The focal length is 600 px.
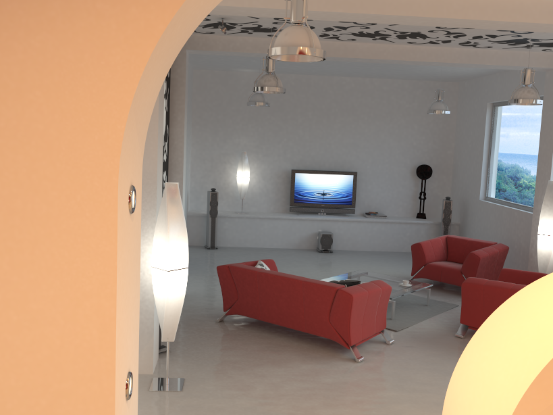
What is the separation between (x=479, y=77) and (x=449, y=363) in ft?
23.1

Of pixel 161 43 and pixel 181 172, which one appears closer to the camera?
pixel 161 43

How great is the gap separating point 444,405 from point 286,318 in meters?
3.95

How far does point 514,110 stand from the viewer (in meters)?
10.3

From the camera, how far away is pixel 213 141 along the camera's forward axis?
12287mm

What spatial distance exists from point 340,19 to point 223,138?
6.96 meters

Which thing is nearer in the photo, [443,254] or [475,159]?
[443,254]

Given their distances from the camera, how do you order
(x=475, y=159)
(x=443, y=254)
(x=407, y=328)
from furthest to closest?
(x=475, y=159), (x=443, y=254), (x=407, y=328)

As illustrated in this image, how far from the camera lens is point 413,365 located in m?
6.00

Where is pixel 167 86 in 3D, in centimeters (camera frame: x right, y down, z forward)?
(-139, -154, 761)

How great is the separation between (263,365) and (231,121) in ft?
23.9

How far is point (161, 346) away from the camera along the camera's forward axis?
20.0 ft

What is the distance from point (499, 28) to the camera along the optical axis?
5.66 metres

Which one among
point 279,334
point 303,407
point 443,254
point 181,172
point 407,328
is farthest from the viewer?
point 443,254

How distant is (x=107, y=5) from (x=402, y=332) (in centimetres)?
595

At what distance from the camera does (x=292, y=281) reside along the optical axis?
6286mm

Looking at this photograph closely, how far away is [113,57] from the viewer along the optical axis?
72.8 inches

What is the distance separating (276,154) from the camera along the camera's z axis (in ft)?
40.7

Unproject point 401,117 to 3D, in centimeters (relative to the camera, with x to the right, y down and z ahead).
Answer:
(260, -188, 1250)

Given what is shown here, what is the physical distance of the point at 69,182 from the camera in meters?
1.88

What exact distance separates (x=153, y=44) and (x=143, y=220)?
3.59 meters

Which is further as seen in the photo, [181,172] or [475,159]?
[475,159]

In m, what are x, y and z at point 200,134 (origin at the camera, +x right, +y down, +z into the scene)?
(-1.55, -1.49, 12.25)
